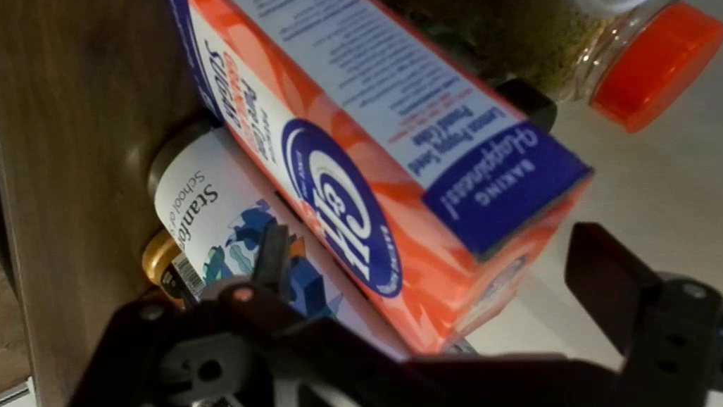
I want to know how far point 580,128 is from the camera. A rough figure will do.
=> Approx. 0.46 m.
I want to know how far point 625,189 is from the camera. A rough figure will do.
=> Approx. 0.44 m.
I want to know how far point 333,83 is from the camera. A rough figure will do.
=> Approx. 0.15 m.
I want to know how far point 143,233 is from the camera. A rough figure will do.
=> Approx. 0.30 m.
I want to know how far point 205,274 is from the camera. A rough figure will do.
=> Approx. 0.24 m.
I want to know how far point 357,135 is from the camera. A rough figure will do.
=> Approx. 0.14 m.
